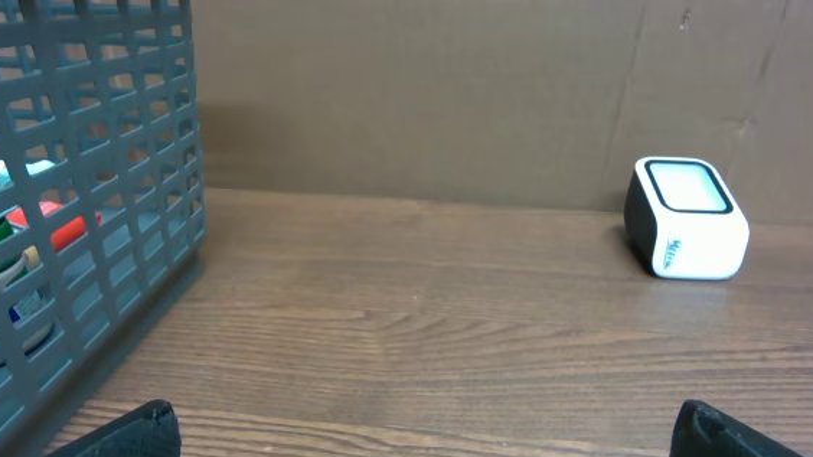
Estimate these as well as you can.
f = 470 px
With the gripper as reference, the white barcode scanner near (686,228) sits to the right.
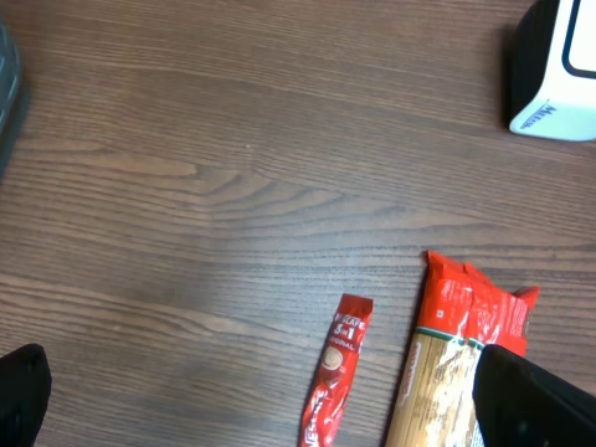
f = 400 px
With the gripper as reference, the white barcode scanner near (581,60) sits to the right.
